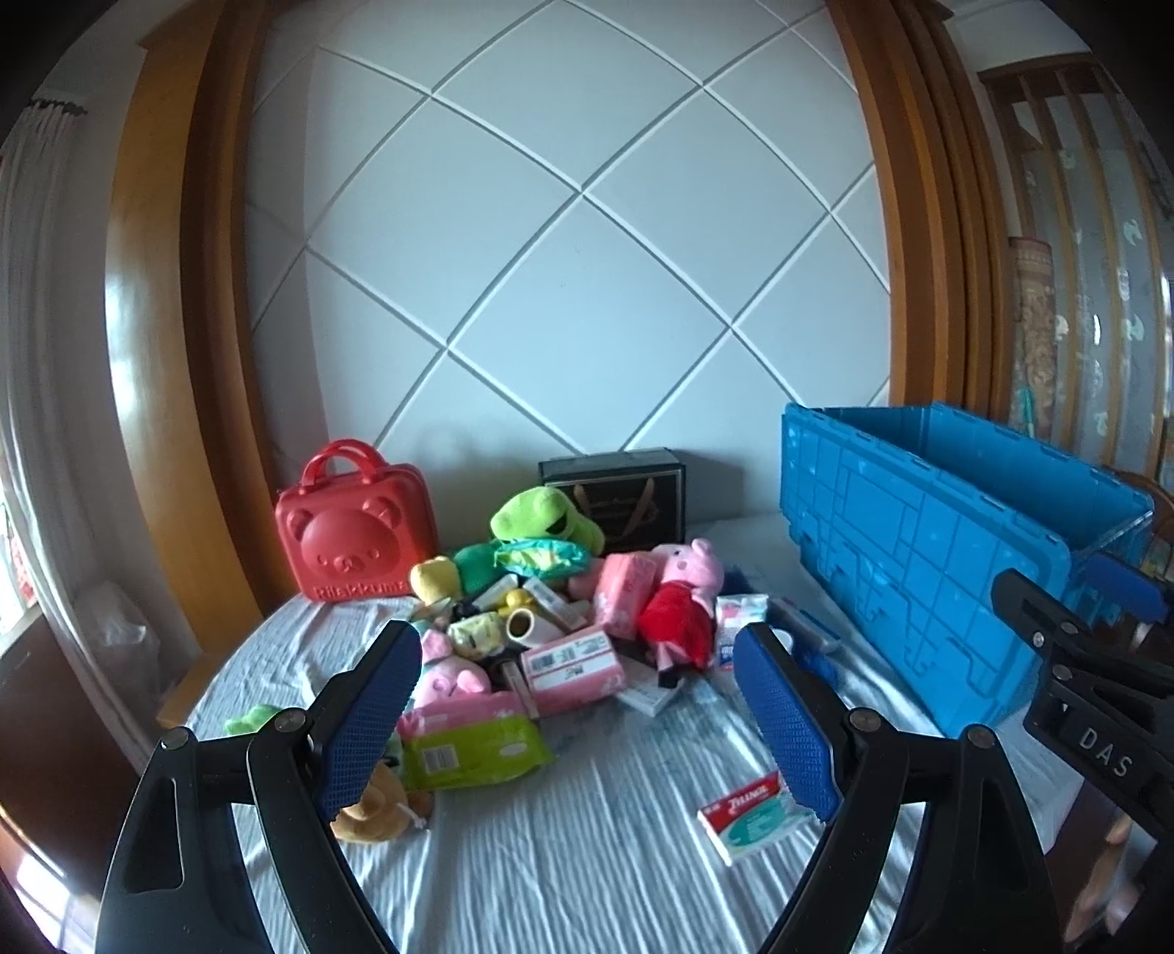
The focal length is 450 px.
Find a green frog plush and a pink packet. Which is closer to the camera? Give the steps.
Green frog plush: pixel (547, 517), depth ≈ 69.5 cm
Pink packet: pixel (571, 660), depth ≈ 54.4 cm
Depths: 54.4 < 69.5
Closer: pink packet
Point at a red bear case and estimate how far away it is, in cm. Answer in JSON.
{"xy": [351, 536], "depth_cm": 72.1}
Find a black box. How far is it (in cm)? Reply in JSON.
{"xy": [612, 488], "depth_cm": 85.3}
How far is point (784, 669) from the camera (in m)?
0.091
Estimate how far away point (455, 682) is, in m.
0.509
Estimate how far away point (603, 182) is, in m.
0.755
